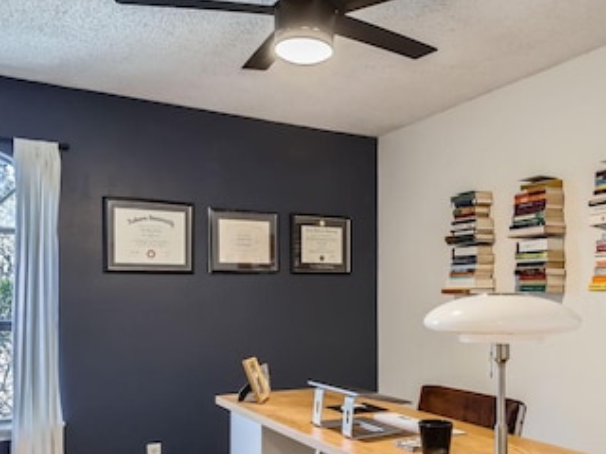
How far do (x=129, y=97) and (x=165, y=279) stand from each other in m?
1.12

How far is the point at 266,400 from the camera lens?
8.86 feet

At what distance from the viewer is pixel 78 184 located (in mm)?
3608

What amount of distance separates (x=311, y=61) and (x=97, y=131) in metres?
1.95

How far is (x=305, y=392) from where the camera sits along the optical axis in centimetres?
295

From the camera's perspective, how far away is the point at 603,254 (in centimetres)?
289

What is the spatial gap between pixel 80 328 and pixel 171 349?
558 millimetres

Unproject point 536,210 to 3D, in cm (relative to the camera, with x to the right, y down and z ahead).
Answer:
(123, -7, 324)

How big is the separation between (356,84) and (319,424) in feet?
6.88

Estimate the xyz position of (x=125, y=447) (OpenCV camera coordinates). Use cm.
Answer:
(-106, 133, 353)

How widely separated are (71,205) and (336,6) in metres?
2.18

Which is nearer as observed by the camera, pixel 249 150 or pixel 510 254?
pixel 510 254

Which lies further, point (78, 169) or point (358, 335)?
point (358, 335)

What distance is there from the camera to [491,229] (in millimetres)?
3608

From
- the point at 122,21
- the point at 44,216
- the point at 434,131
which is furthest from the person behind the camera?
the point at 434,131

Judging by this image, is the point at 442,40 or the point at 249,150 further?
the point at 249,150

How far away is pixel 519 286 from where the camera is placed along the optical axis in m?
3.31

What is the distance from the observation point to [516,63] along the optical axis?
10.8ft

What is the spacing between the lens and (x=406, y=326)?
4260 millimetres

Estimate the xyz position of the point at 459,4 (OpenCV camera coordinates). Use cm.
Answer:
(65, -92, 267)

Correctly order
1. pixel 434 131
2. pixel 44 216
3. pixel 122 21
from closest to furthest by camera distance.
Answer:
1. pixel 122 21
2. pixel 44 216
3. pixel 434 131

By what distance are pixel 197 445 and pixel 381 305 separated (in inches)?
66.2

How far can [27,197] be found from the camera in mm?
3370
